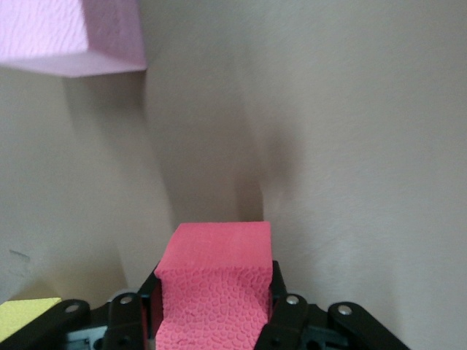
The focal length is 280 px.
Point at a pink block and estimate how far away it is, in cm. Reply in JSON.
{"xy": [214, 269], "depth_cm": 12.4}
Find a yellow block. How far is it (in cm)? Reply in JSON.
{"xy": [17, 313], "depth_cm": 24.3}
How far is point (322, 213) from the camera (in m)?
0.203
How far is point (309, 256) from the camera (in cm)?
21.2
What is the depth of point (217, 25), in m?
0.184
